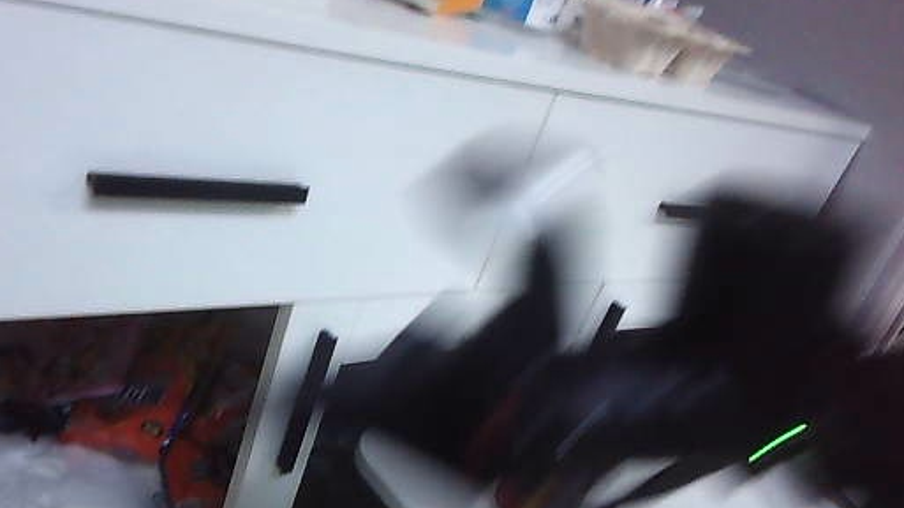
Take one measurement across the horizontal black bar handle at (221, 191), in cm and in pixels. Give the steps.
Real size ≈ 14.8 cm
Opposite edges: (88, 184), (306, 196)
Size in the image = sqrt((306 - 88)^2 + (196 - 184)^2) = 218 px
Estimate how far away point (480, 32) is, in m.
0.665
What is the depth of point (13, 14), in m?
0.405
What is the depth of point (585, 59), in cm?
72.0
